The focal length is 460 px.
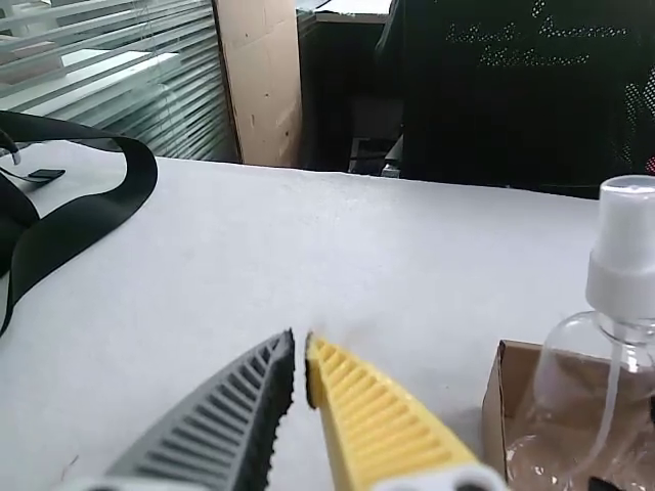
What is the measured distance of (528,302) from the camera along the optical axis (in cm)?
28.7

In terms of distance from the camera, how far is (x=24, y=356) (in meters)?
0.244

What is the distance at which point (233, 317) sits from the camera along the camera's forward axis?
10.59 inches

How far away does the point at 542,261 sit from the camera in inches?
12.44

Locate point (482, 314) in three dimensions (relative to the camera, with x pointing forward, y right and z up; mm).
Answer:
(279, 97, -44)

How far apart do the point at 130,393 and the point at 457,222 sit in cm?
24.3

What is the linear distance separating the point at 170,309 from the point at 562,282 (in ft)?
0.810

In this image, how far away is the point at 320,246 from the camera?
12.46 inches

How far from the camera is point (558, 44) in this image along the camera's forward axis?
0.419m

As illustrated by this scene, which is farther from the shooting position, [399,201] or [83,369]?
[399,201]

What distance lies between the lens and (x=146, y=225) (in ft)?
1.062

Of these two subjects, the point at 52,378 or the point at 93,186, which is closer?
the point at 52,378

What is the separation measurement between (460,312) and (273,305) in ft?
0.369

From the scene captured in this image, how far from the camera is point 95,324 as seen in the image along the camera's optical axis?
259mm

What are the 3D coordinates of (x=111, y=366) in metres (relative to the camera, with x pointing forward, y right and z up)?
(0.240, -0.108, -0.065)

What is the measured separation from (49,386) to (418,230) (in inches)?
9.56

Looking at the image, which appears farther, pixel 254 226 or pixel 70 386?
pixel 254 226

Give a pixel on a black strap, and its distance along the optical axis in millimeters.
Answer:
[73, 220], 311 millimeters
